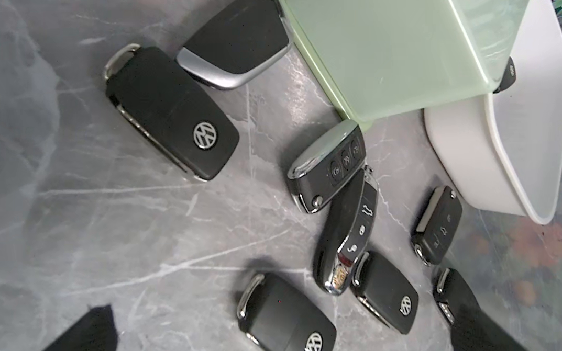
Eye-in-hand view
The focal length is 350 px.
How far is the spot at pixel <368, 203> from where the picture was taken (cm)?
23.6
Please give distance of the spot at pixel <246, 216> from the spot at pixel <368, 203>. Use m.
0.085
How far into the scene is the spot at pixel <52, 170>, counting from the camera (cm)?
14.7
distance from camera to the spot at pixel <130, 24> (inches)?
6.4
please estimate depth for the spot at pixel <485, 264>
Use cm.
37.9
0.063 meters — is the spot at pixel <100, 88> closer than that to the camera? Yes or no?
no
